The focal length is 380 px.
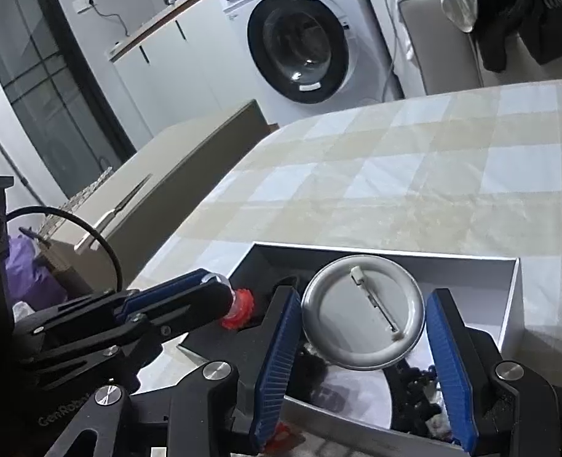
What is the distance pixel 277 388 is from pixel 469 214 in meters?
0.248

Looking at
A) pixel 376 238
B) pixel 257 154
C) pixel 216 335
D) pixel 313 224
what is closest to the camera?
pixel 216 335

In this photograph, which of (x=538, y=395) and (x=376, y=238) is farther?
(x=376, y=238)

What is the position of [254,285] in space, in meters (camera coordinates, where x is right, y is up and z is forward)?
(-0.019, -0.041, 0.272)

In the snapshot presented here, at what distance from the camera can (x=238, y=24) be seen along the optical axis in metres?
1.385

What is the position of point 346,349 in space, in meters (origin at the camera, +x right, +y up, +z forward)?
(0.020, -0.039, 0.117)

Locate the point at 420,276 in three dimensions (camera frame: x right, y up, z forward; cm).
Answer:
(7.6, -2.7, 19.8)

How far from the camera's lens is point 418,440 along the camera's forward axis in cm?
11.7

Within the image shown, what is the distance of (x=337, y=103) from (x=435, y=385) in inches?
53.27

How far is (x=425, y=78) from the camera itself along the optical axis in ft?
3.302

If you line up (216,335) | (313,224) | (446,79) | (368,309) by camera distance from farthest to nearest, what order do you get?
(446,79), (313,224), (216,335), (368,309)

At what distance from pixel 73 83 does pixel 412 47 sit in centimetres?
202.3

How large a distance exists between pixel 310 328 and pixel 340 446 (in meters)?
0.116

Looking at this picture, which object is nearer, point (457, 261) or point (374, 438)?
point (374, 438)

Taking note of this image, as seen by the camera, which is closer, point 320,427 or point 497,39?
point 320,427

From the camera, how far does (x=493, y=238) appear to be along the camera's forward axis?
245 millimetres

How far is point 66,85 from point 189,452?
2.496m

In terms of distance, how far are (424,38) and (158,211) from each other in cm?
84.5

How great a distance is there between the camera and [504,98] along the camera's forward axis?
1.253 feet

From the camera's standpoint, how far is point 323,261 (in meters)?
0.240

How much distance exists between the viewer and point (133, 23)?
2151 millimetres

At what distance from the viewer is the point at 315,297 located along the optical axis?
128 mm

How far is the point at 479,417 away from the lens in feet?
0.204
